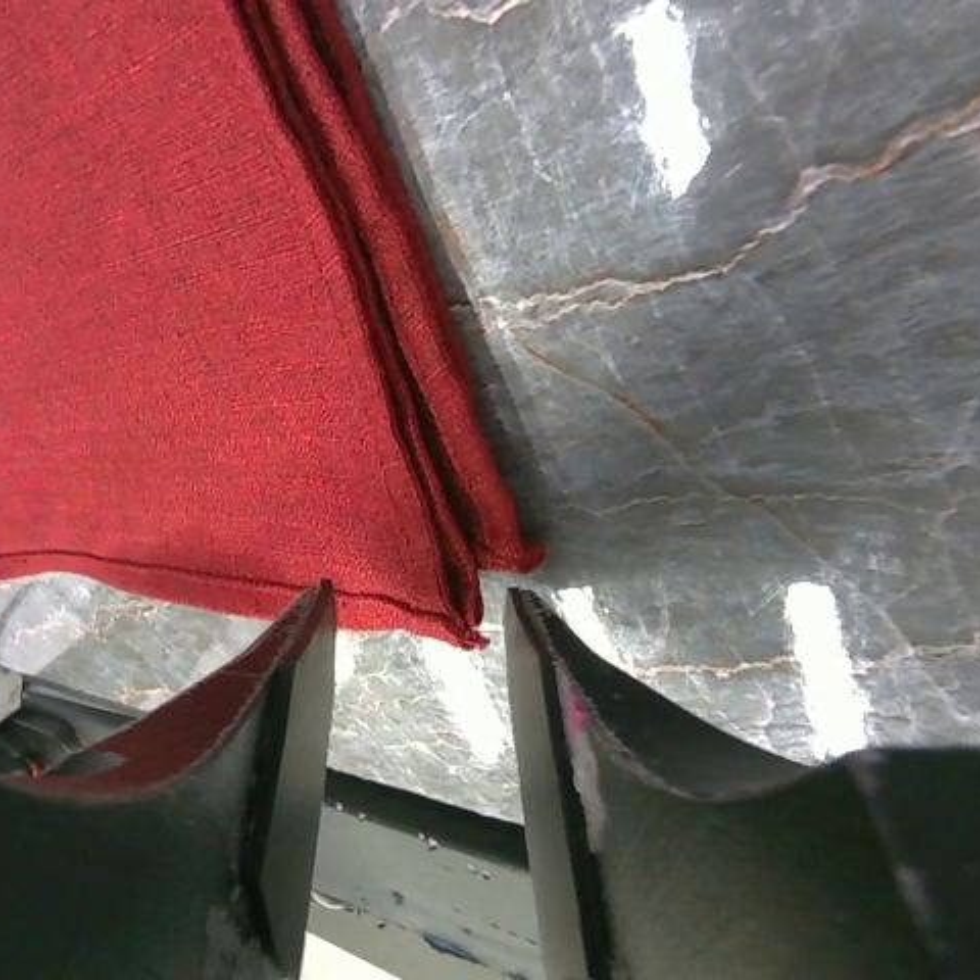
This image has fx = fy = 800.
Q1. Please find the distance between the red fabric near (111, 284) and the gripper's fingertips. Give it in centimeters. Answer in JSON.
A1. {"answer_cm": 9.5}

